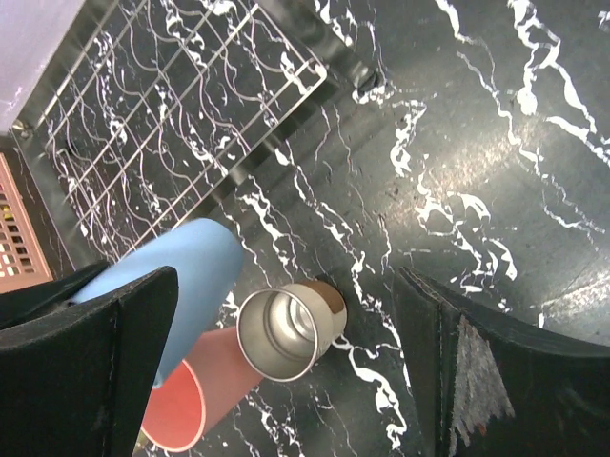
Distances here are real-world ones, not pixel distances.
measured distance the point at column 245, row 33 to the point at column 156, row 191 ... 0.22 m
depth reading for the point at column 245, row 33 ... 0.41 m
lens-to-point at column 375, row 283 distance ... 0.35 m
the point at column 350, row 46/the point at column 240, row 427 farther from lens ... the point at column 240, row 427
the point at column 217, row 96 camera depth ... 0.43 m
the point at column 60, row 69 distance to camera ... 0.47 m
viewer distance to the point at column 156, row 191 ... 0.48 m
